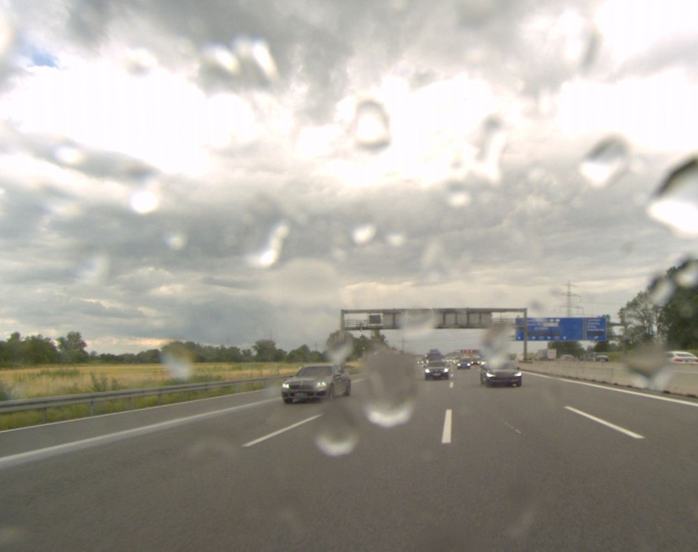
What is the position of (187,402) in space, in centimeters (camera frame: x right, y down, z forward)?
(-694, 569, 2326)

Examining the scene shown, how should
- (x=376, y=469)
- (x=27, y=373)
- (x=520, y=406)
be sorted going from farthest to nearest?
(x=27, y=373) > (x=520, y=406) > (x=376, y=469)

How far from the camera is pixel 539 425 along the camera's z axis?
10.7 meters

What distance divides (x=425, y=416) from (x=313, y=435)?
3917mm

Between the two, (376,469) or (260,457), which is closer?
(376,469)

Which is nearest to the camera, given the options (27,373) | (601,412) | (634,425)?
(634,425)

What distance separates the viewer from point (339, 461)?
8.03 metres

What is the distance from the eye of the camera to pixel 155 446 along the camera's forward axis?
1102 centimetres

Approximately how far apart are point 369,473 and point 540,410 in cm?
866

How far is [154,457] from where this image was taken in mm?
9525

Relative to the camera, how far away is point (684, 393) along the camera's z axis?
15.3 m

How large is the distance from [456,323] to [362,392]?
48.2 m

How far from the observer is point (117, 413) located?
20.0 meters

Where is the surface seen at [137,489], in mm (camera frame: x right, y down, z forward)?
(-2848, 2939, 7103)

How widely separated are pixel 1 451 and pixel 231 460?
226 inches

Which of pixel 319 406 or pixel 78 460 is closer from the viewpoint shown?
pixel 78 460

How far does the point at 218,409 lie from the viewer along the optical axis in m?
19.0

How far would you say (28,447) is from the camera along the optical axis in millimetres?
11721

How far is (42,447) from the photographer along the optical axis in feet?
37.8

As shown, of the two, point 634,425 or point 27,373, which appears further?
point 27,373

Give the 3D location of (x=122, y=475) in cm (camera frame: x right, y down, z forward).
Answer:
(-344, 312, 812)

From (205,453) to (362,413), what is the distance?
21.4 feet

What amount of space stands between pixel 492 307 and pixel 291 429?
206ft
